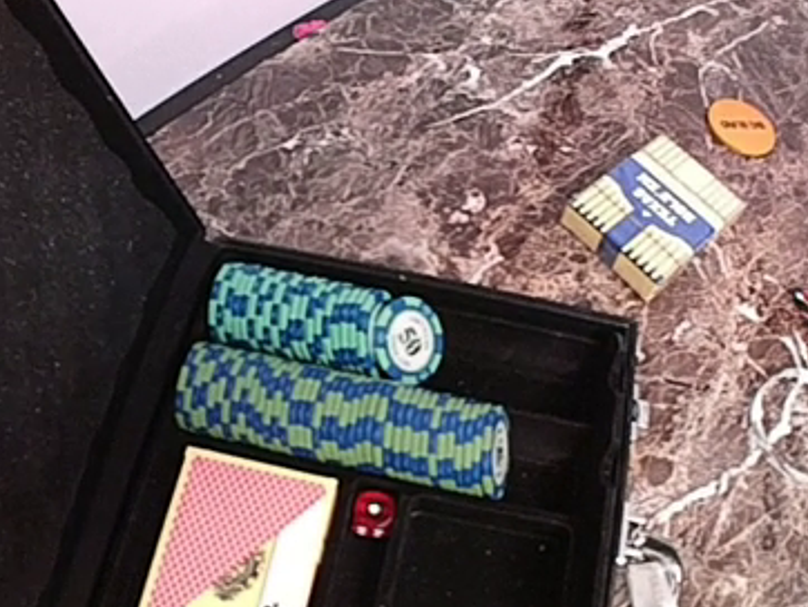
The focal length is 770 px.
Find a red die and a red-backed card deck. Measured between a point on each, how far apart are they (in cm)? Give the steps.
Red die: pixel (376, 509), depth ≈ 31.1 cm
Red-backed card deck: pixel (226, 594), depth ≈ 29.0 cm
Gap across the image ≈ 6.7 cm
Depth gap = 31.1 - 29.0 = 2.1 cm
Total distance = √(gap across the image² + depth gap²) = √(6.7² + 2.1²) = 7.0 cm
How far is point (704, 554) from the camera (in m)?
0.317
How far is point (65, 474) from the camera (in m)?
0.290
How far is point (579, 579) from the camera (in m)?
0.287
